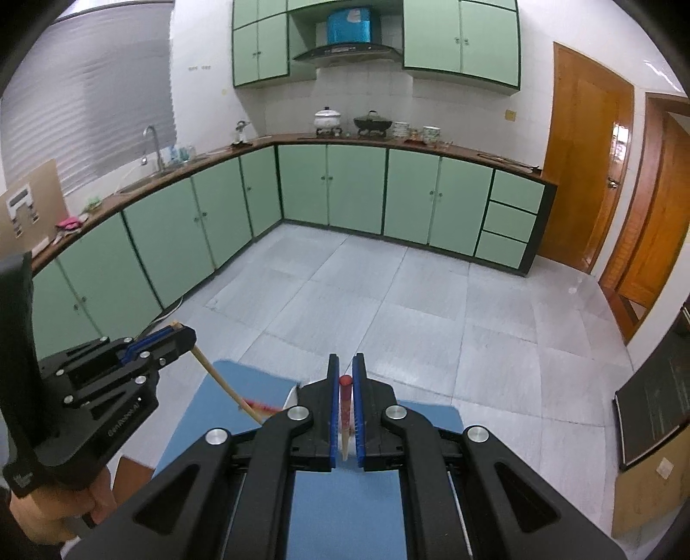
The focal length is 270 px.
Relative to the camera, pixel (298, 100) sits at a depth of two hundred seven centimetres.
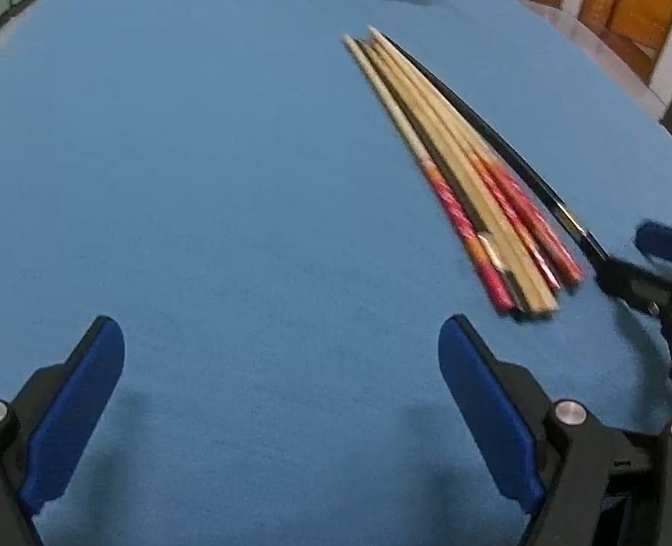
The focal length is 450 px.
Relative to the camera, pixel (166, 199) sits at a depth of eighteen centimetres.
